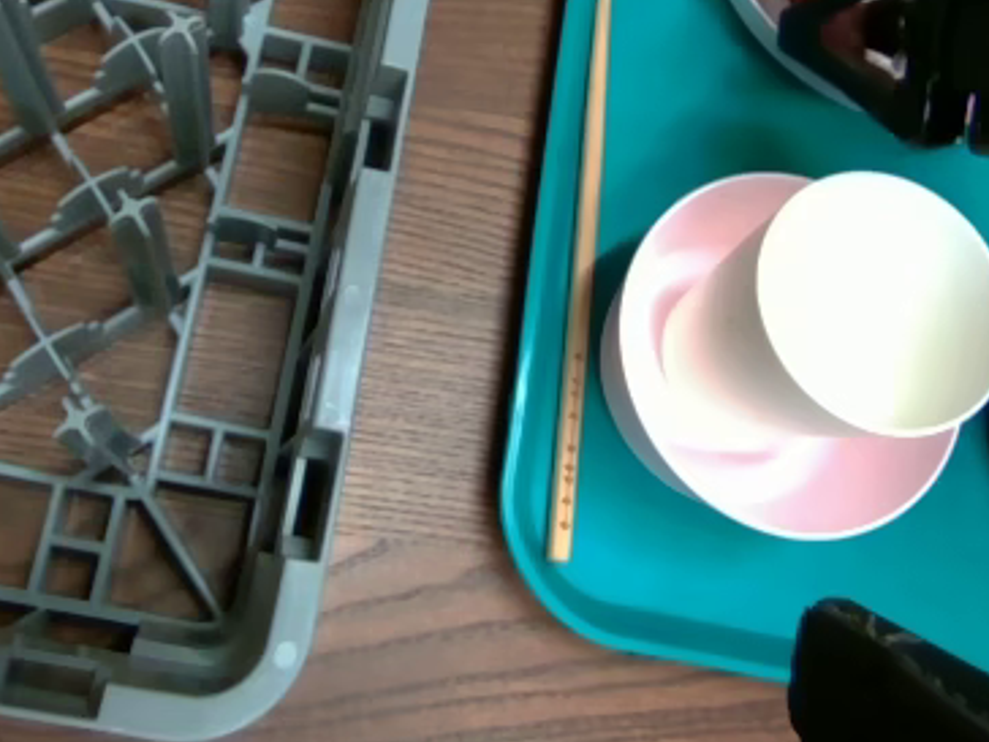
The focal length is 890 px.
Is the left half of the image free of the white cup at (840, 332)?
[a] no
[b] yes
Answer: b
The tray at (677, 588) would end up on which side, right or left, if the picture were turned through 360°?
[a] right
[b] left
Answer: a
Could a small rightward step, from the camera's view, help line the gripper up with the white cup at (840, 332)?
[a] yes
[b] no
Answer: a
